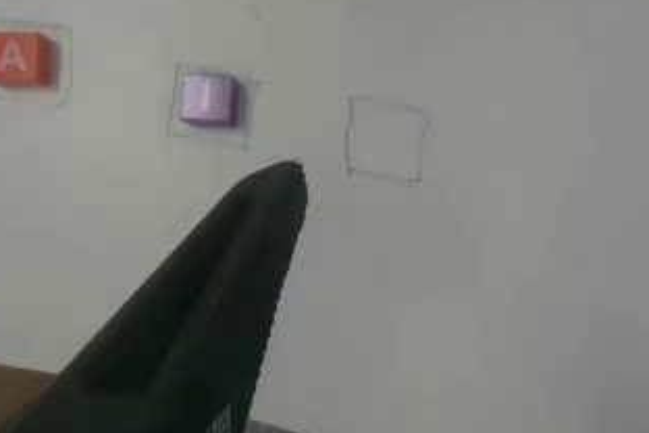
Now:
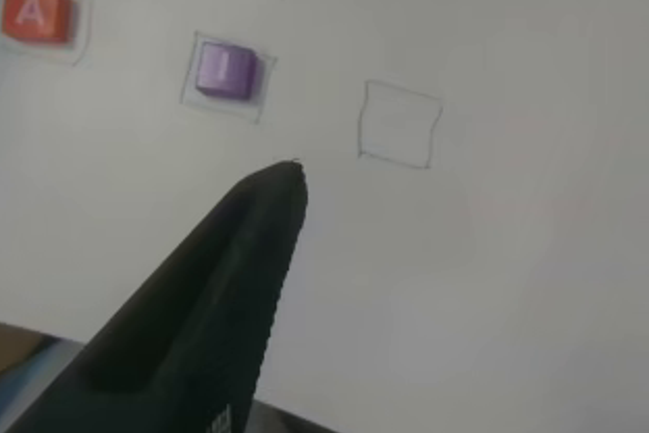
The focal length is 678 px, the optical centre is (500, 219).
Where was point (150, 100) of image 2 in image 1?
[137, 135]
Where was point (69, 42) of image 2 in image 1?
[53, 84]
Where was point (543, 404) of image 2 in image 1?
[552, 407]
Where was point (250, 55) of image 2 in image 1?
[232, 81]
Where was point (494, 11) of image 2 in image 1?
[473, 16]
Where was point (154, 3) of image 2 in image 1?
[133, 37]
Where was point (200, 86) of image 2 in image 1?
[185, 117]
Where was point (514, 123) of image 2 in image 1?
[502, 128]
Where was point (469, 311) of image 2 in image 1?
[470, 320]
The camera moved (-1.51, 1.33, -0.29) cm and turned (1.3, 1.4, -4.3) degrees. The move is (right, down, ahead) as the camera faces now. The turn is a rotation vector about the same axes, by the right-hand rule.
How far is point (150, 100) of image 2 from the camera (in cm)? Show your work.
Same point in image 1: (137, 135)
Lens distortion: small
Without the rotation = (137, 135) rotated by (-1.3, -1.4, 4.3) degrees = (123, 122)
Shift in x = 123 - 150 = -27 px
Pixels from centre = 123 - 500 = -377 px
Depth = (focal length · move right - pixels from centre · move ahead) / shift = (678 · (-1.51) - (-377) · (-0.29)) / (-27) = (-1023.78 - 109.33) / (-27) = -1133.11 / (-27) = 42.0 cm
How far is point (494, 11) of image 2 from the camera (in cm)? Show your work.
Same point in image 1: (473, 16)
Lens distortion: small
Without the rotation = (473, 16) rotated by (-1.3, -1.4, 4.3) degrees = (471, 30)
Shift in x = 471 - 494 = -23 px
Pixels from centre = 471 - 500 = -29 px
Depth = (focal length · move right - pixels from centre · move ahead) / shift = (678 · (-1.51) - (-29) · (-0.29)) / (-23) = (-1023.78 - 8.41) / (-23) = -1032.19 / (-23) = 44.9 cm
